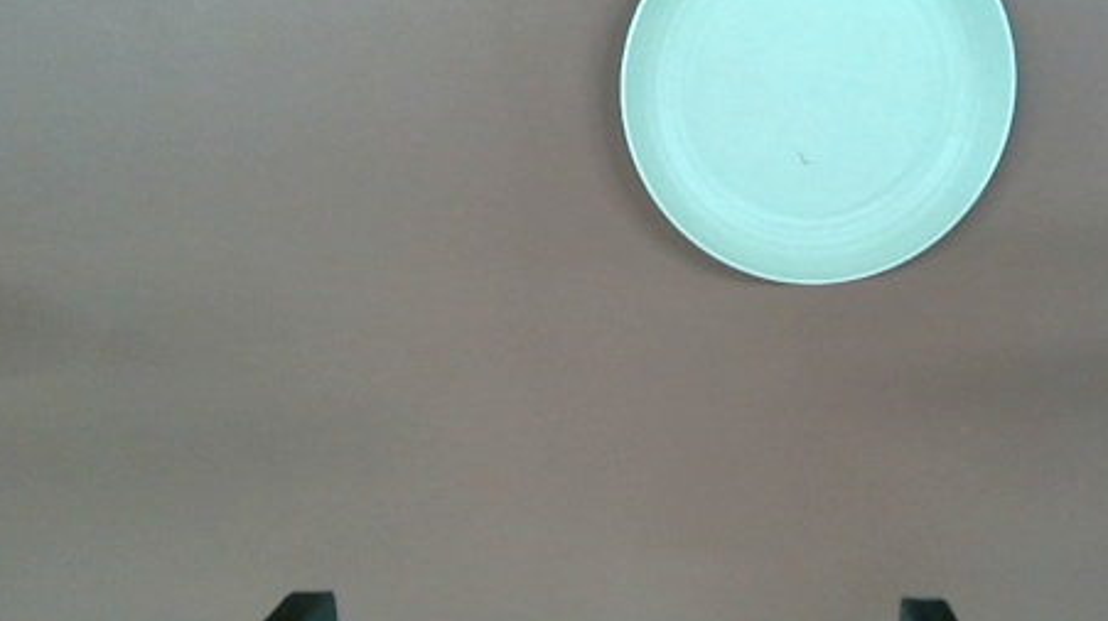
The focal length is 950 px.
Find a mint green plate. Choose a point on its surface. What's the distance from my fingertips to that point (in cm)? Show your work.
Where the fingertips would meet: pixel (629, 619), depth ~ 16.4 cm
Mint green plate: pixel (819, 67), depth ~ 55.8 cm
Ahead = object depth - fingertip depth = 55.8 - 16.4 = 39.4 cm
Right of the fingertips ~ 8.6 cm
Down from the fingertips ~ -18.1 cm
Distance = sqrt(ahead**2 + right**2 + down**2) = sqrt(39.4**2 + 8.6**2 + (-18.1)**2) = 44.2 cm
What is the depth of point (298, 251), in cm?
59.2
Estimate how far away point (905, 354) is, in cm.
60.1
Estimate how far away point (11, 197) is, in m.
0.587
